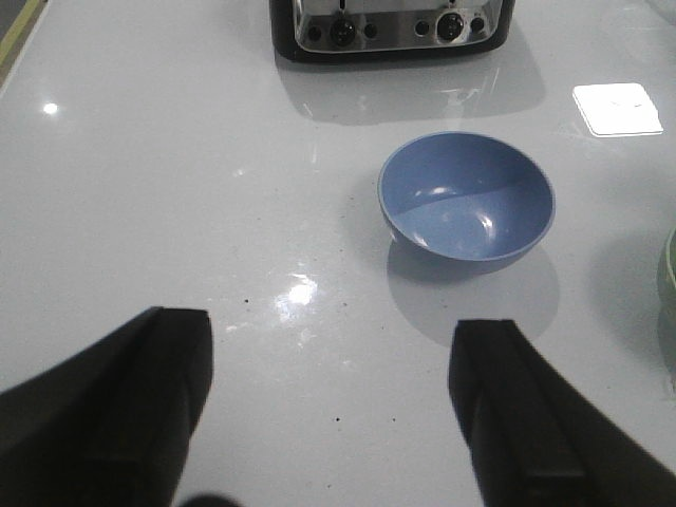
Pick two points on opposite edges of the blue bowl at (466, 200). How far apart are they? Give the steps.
Physical size ≈ 13.4 cm
Edges: (382, 172), (550, 224)
Size in pixels = √((550 − 382)² + (224 − 172)²) = 176 px
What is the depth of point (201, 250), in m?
0.440
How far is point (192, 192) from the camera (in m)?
0.481
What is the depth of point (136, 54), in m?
0.619
